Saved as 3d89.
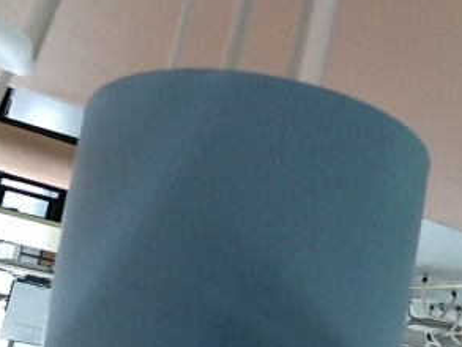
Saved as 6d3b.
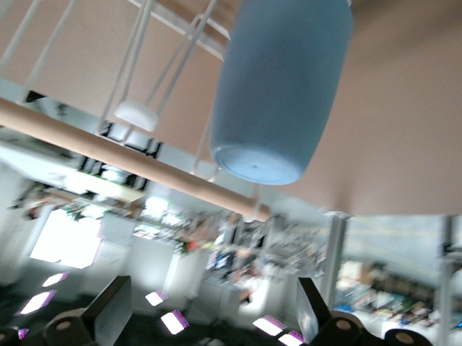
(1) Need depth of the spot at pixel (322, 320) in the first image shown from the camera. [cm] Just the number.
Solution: 9.9
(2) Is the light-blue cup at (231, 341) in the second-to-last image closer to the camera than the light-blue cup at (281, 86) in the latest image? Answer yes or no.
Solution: Yes
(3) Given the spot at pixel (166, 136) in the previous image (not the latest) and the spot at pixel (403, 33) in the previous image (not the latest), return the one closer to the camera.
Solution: spot at pixel (166, 136) in the previous image (not the latest)
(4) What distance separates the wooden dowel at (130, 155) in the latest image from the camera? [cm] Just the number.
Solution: 17.2
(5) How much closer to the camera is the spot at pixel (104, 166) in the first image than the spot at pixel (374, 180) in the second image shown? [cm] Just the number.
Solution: 44.0
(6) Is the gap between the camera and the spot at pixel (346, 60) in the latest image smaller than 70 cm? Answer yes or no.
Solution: Yes
